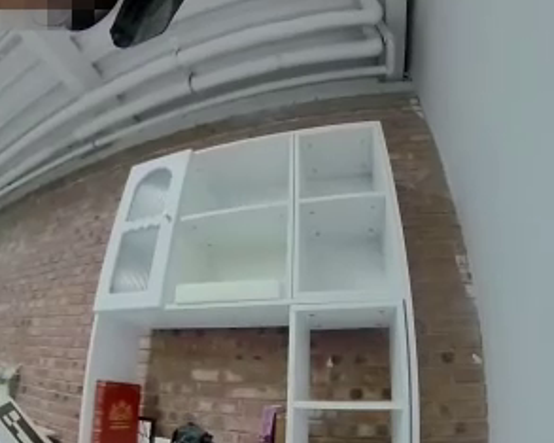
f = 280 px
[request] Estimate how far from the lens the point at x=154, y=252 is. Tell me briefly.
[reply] The point at x=154, y=252 appears at a camera distance of 93.3 cm.
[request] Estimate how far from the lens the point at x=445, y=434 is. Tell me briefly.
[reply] The point at x=445, y=434 appears at a camera distance of 66.6 cm.
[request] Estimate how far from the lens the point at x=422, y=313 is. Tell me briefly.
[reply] The point at x=422, y=313 appears at a camera distance of 91.7 cm.
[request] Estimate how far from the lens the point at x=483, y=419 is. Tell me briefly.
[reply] The point at x=483, y=419 appears at a camera distance of 66.1 cm.
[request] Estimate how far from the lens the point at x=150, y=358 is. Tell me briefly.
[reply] The point at x=150, y=358 appears at a camera distance of 105.8 cm.
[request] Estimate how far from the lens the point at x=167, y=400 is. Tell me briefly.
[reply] The point at x=167, y=400 appears at a camera distance of 93.9 cm.
